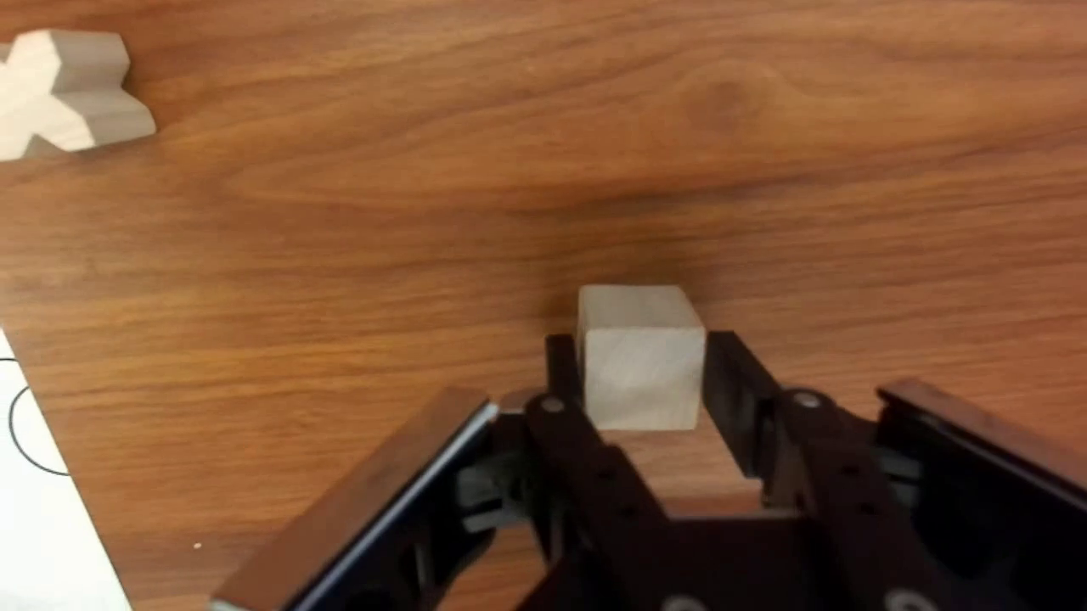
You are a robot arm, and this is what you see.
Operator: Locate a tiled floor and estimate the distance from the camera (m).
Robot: No tiled floor in view, so I can't say.
Operator: From this photo, how wide is the wooden cube at pixel (644, 378)?
Robot: Roughly 0.030 m.
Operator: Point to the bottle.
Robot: There isn't a bottle in this view.
